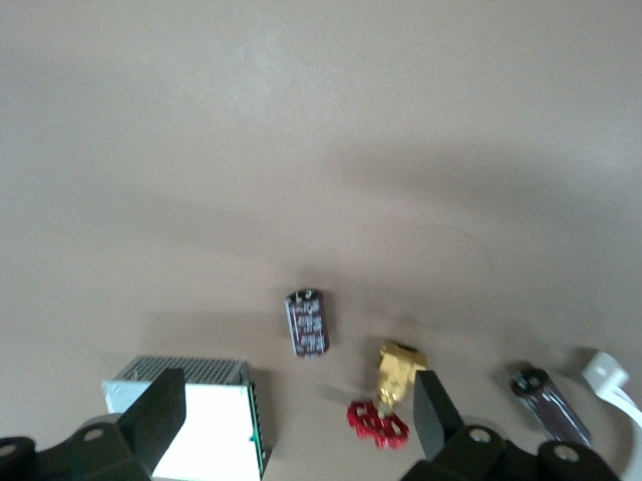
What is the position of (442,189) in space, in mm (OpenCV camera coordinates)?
(85, -39, 279)

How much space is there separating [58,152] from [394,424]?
0.354m

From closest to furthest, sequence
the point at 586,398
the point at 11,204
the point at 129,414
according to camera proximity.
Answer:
the point at 129,414, the point at 586,398, the point at 11,204

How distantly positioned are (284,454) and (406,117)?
318 millimetres

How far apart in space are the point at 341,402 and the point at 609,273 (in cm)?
23.3

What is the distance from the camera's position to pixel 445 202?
28.1 centimetres

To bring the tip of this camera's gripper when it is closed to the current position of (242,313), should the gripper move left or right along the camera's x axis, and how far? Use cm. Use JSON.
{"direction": "left", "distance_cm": 5.9}

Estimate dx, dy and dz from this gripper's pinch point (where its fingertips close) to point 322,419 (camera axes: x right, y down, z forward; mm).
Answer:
(9, 95, 184)

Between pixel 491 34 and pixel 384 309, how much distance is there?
0.675 ft

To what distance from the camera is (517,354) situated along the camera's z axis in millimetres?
304

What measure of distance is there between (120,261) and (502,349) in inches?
12.79

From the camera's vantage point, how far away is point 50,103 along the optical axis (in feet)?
0.998

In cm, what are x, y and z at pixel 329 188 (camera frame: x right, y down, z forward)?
(0.4, -4.2, 29.1)

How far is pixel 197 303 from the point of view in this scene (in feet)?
1.098

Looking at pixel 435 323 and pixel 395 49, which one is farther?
pixel 435 323

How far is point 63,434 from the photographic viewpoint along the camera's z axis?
40.1 centimetres

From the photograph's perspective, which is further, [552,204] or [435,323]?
[435,323]

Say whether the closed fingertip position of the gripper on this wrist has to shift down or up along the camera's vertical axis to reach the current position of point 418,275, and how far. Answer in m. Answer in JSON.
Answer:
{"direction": "up", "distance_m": 0.039}

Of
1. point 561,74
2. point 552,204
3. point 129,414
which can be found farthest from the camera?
point 552,204

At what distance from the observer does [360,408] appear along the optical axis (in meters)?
0.319

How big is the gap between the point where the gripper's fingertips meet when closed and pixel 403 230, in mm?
162

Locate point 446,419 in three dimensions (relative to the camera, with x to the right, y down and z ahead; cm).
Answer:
(3.6, 5.2, 11.4)

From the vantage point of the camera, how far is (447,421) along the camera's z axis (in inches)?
4.49

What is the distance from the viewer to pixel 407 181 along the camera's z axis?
28.1 cm

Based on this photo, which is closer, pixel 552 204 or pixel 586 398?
pixel 552 204

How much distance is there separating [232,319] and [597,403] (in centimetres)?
30.3

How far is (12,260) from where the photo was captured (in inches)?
13.80
